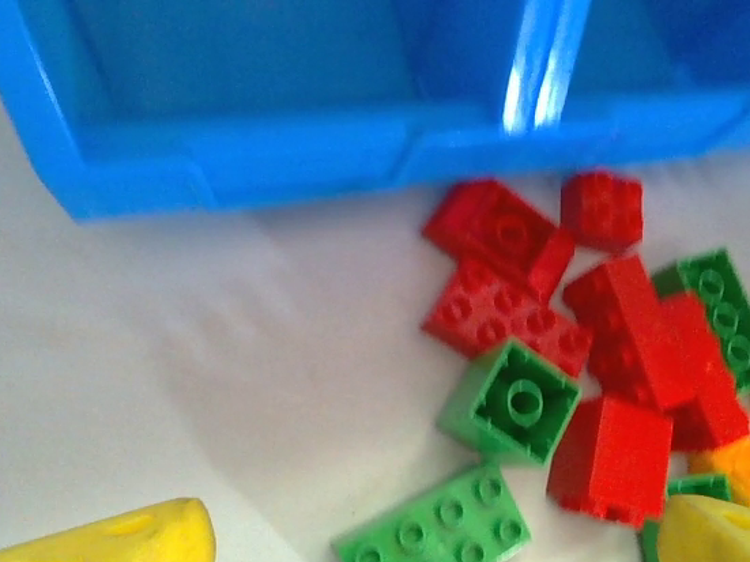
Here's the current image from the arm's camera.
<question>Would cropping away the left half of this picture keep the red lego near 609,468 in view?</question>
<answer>Yes</answer>
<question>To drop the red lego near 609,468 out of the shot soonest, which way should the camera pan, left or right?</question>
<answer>Left</answer>
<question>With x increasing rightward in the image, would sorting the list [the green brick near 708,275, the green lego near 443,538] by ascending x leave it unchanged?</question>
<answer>No</answer>
